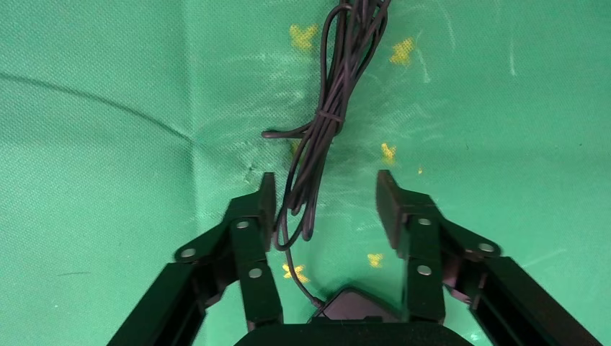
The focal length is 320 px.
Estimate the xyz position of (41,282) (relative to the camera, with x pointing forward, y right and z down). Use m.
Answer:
(0.167, -0.142, 0.057)

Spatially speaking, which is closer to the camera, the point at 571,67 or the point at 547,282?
the point at 571,67

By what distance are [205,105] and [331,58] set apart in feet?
0.215

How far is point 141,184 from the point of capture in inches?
6.23

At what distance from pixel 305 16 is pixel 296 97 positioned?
3.7 centimetres

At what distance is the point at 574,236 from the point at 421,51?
0.201 metres

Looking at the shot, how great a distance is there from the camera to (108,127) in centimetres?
14.6

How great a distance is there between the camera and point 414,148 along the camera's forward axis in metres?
0.183

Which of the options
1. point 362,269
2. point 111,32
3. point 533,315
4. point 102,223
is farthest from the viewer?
point 362,269

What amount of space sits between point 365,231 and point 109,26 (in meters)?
0.169

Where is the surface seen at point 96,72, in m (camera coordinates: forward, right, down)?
(0.137, -0.092, -0.046)

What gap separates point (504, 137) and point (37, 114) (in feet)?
0.814

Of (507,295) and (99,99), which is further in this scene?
(99,99)

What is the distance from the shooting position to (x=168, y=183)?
161mm

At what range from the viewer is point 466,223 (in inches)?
8.34

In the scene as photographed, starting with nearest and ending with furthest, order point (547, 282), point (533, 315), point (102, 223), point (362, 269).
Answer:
1. point (533, 315)
2. point (102, 223)
3. point (362, 269)
4. point (547, 282)

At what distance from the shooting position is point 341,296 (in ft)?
0.671

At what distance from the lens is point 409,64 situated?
0.540 ft

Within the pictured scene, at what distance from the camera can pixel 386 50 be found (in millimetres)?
159

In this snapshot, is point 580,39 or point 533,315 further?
point 580,39

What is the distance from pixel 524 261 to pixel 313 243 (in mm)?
170

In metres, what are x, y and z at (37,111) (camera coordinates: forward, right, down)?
(0.137, -0.119, -0.029)

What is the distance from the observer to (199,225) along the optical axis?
173mm
